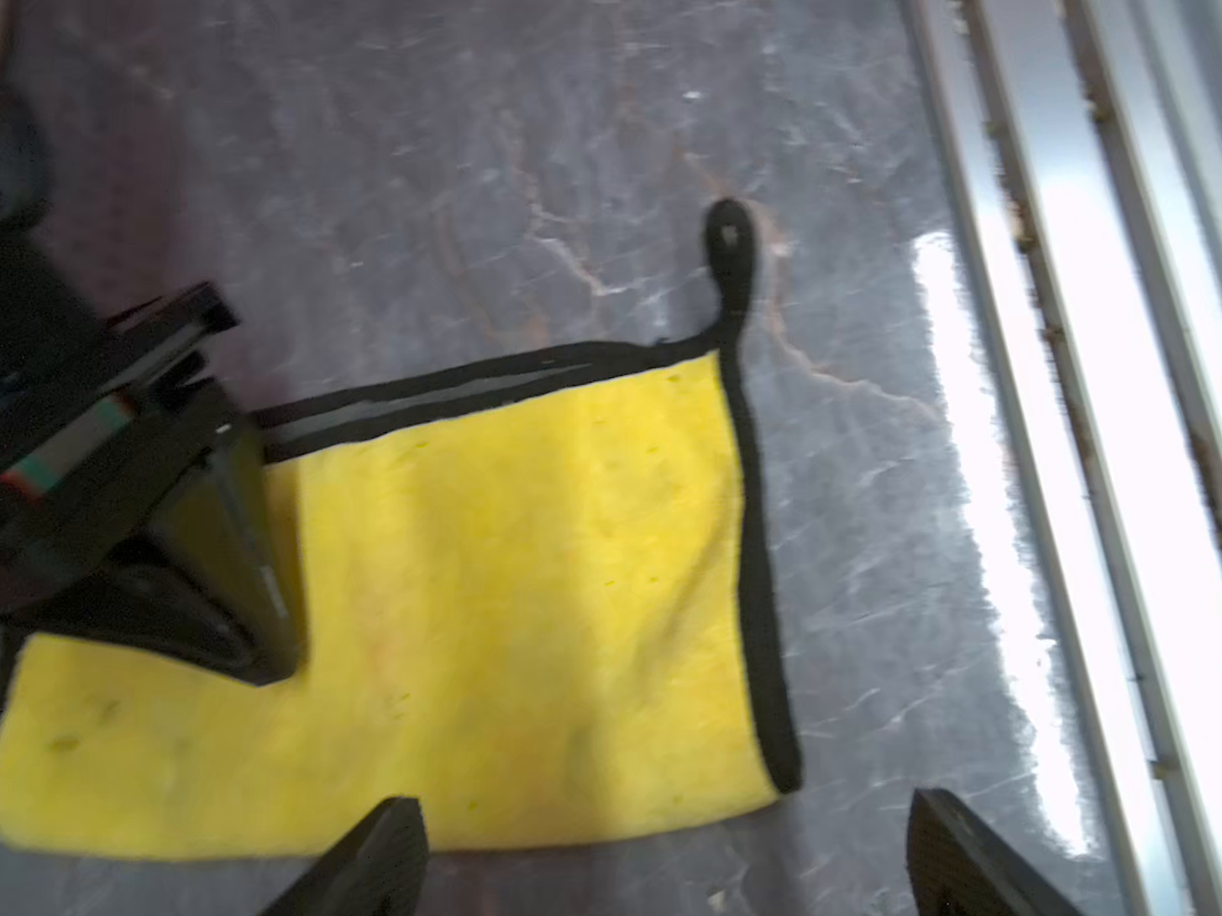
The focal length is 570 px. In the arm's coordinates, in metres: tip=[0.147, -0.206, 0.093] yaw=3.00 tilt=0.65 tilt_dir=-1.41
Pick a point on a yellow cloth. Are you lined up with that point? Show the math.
Yellow cloth: at (517, 680)
Going straight down, the gripper lands at: (723, 720)
Offset right in the image ≈ -0.068 m
Offset up in the image ≈ 0.009 m
Image right, in the arm's axes = (cos(yaw), sin(yaw)) = (cos(3.00), sin(3.00)) = (-0.990, 0.141)
Image up, in the arm's axes = (-sin(yaw), cos(yaw)) = (-0.141, -0.990)
Move = offset right × image right + offset up × image up = -0.068 × (-0.990, 0.141) + 0.009 × (-0.141, -0.990) = (0.066, -0.018) m
Target = tip + move = (0.147, -0.206) + (0.066, -0.018) = (0.213, -0.224) m
Distance to move = √(0.066² + (-0.018)²) = 0.068 m
Lined up (within 0.02 m)? 0.068 ≥ 0.02, so no
